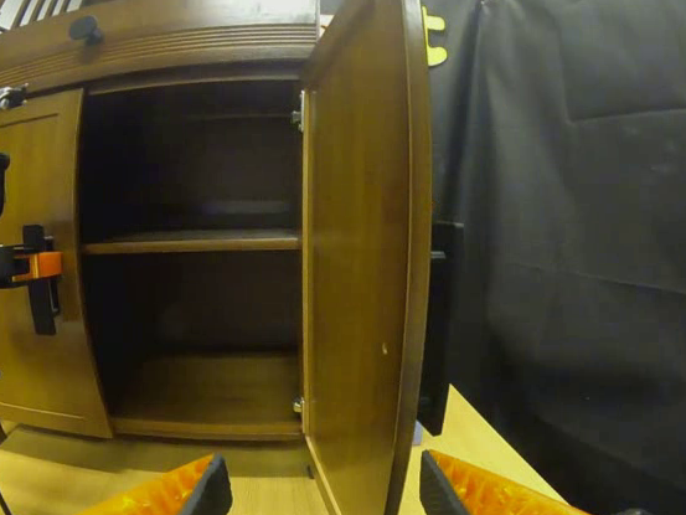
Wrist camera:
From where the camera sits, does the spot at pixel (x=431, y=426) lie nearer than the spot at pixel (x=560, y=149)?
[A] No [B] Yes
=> [B] Yes
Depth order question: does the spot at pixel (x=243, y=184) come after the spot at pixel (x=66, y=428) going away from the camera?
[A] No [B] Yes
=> [B] Yes
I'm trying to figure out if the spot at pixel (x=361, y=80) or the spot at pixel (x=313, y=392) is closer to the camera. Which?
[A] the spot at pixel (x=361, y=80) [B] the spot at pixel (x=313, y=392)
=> [A] the spot at pixel (x=361, y=80)
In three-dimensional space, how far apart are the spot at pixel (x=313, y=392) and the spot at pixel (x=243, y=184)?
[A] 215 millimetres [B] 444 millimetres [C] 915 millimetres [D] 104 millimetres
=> [B] 444 millimetres
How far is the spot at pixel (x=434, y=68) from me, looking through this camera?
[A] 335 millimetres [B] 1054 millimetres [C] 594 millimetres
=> [B] 1054 millimetres
